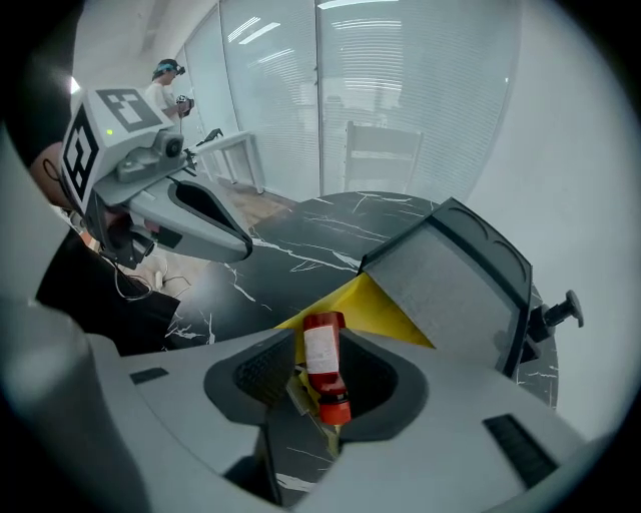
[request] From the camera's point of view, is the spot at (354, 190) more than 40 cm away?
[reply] yep
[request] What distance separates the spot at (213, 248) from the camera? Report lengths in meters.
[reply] 0.109 m
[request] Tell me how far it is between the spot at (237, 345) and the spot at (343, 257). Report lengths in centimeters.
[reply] 20.6 cm
